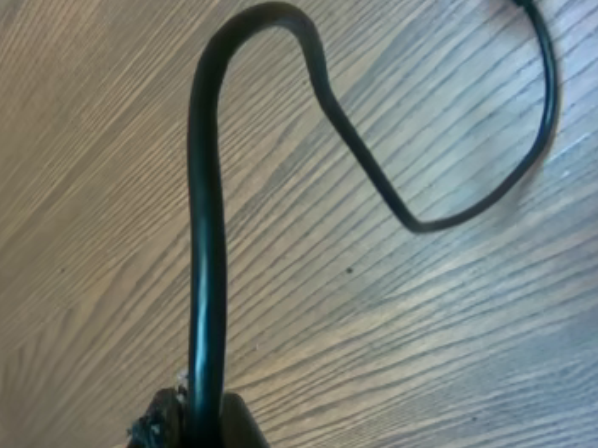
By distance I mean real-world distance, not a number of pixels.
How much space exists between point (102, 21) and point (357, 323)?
0.954 feet

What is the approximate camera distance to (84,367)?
445 mm

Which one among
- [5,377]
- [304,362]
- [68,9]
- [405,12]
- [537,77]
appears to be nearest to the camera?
[537,77]

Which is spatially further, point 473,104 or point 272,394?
point 272,394

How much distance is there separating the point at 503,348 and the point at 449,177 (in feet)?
0.308

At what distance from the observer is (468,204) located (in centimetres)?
30.7

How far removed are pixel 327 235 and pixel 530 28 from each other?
0.151 meters

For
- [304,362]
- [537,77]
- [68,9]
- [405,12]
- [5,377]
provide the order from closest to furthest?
[537,77] < [405,12] < [304,362] < [68,9] < [5,377]

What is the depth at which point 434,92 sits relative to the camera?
0.310 metres

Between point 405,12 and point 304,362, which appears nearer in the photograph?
point 405,12

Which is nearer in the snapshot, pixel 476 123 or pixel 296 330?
pixel 476 123

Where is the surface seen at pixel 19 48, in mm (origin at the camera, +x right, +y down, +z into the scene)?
(-244, -155, 448)

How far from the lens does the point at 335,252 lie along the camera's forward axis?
0.341 m

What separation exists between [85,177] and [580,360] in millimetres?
351

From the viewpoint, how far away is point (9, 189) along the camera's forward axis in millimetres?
468

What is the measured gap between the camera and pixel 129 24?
39.3 cm

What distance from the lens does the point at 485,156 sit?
30.2cm

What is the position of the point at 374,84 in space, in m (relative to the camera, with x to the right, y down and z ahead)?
(0.041, -0.080, 0.322)

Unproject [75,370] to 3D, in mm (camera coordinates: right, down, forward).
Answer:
(-191, 126, 450)

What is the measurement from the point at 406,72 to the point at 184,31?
6.23 inches

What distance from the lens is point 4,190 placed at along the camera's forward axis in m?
0.472

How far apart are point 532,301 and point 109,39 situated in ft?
1.094

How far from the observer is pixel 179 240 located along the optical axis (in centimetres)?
39.0
